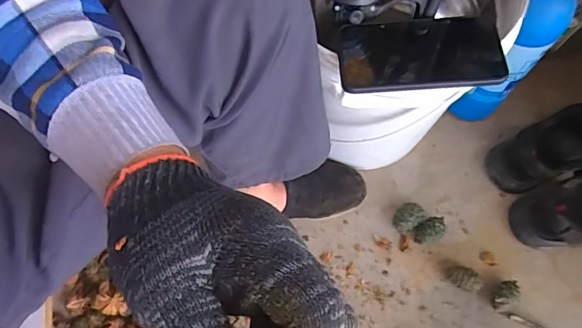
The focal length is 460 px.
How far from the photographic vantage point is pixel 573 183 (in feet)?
2.363

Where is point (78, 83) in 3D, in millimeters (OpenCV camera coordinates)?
(-117, -44, 252)

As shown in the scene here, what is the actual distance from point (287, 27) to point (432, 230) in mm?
488

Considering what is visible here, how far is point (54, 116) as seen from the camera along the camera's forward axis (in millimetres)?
253

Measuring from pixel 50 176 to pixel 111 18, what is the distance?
170 millimetres

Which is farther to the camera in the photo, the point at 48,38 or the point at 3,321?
the point at 3,321

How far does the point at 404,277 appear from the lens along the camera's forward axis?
730mm

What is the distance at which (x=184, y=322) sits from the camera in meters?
0.186

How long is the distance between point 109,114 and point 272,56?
0.486ft

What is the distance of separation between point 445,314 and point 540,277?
6.43 inches

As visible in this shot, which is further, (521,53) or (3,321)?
(521,53)

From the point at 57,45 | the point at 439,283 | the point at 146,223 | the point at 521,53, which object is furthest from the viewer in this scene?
the point at 439,283

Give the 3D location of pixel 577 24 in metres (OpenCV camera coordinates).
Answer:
(0.456, -0.222, 0.727)

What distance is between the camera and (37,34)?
0.865ft

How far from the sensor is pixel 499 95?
73.4 centimetres

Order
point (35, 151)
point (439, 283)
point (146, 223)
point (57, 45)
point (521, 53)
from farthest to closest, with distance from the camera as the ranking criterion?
point (439, 283) → point (521, 53) → point (35, 151) → point (57, 45) → point (146, 223)

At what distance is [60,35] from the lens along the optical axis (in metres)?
0.264

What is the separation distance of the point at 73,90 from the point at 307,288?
17.0 cm

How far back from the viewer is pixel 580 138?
780 mm

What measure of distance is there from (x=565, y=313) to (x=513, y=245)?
0.406 ft

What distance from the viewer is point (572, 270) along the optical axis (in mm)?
726

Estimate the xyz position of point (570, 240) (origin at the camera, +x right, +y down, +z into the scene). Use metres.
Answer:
(0.426, 0.116, 0.696)

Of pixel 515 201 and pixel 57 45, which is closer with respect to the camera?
pixel 57 45
